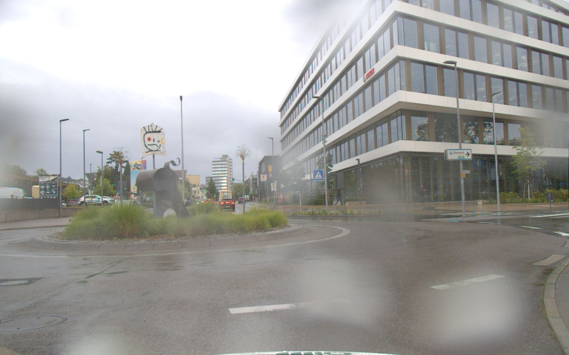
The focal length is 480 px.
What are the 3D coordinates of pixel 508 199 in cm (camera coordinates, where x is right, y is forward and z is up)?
(1812, 3949, -197)

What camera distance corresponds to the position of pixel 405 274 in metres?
7.79

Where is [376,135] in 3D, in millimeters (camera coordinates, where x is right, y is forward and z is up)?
(10419, 57276, 4420)

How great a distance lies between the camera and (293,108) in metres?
34.3

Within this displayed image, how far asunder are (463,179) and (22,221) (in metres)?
43.5

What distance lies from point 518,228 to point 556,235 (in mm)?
2677

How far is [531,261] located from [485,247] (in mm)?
2355

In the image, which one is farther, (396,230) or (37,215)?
(37,215)

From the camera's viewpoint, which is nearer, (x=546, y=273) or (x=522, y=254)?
(x=546, y=273)

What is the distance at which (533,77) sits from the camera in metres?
58.3

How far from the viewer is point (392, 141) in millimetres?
52652

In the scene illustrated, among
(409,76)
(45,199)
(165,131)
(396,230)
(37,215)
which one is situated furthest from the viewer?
(409,76)

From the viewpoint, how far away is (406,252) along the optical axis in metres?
10.8

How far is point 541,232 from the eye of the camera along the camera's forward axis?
14.4 m

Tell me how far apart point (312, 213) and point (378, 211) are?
15.3 ft

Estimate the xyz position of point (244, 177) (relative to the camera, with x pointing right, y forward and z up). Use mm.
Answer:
(-1634, 17657, -96)

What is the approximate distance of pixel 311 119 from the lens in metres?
34.2

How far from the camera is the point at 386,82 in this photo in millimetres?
50290

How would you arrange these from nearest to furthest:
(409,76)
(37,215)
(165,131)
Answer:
(165,131) → (37,215) → (409,76)

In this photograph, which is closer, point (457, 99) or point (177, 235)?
point (177, 235)

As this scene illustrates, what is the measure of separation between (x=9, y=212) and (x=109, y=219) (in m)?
22.7

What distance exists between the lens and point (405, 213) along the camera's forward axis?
31144 mm

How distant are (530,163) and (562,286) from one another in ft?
127
